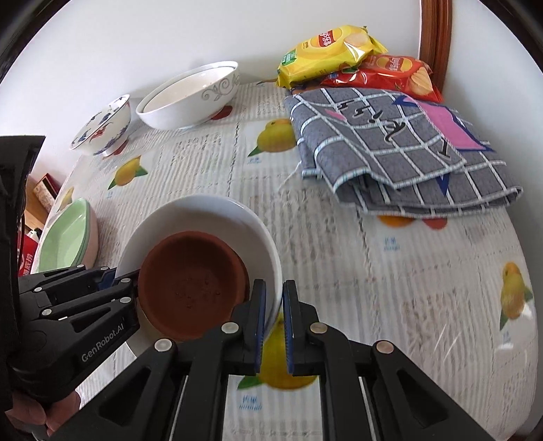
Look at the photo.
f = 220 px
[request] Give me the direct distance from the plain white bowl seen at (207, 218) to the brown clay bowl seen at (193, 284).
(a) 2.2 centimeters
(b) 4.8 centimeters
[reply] b
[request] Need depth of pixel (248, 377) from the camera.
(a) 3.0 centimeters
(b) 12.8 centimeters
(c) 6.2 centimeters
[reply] b
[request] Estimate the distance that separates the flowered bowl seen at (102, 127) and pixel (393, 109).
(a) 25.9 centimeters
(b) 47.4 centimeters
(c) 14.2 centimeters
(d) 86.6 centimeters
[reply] b
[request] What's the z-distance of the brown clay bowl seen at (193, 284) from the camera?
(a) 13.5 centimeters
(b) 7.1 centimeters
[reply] a
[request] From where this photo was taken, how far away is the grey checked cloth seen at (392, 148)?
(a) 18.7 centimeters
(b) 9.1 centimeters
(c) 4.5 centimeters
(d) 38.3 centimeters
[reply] a
